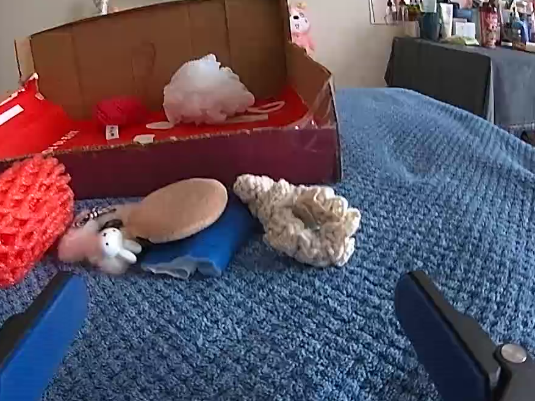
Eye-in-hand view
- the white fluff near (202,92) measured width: 8.6 cm
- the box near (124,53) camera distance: 45.7 cm
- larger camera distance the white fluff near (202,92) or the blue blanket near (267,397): the white fluff
